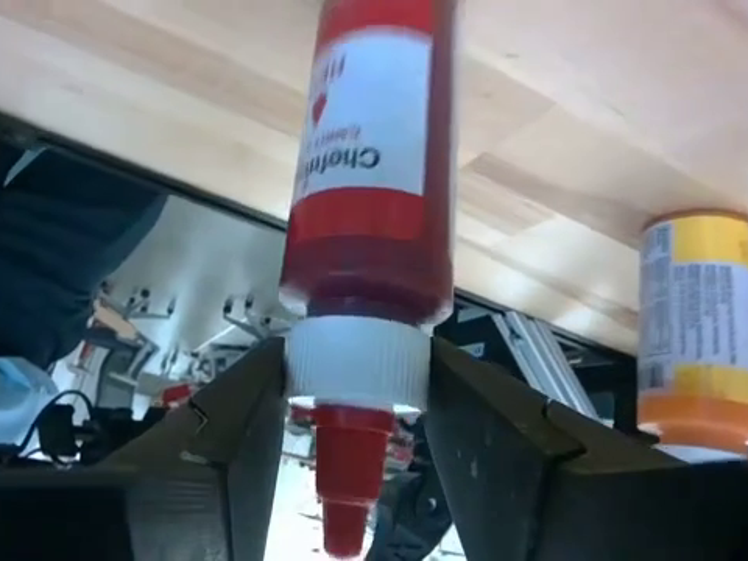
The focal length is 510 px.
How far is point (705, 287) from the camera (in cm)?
16.7
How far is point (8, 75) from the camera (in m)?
0.20
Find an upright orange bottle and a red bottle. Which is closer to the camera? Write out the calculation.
Upright orange bottle: pixel (700, 337), depth ≈ 16.2 cm
Red bottle: pixel (373, 203), depth ≈ 9.4 cm
Comparison: 9.4 < 16.2
Closer to the camera: red bottle
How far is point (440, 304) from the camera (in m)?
0.10
